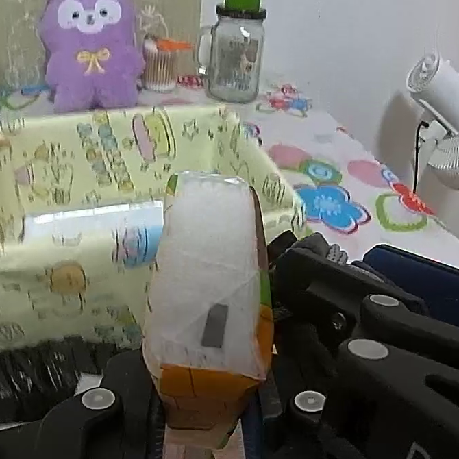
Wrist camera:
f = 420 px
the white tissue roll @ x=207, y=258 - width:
2.2 cm
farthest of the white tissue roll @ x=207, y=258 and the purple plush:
The purple plush
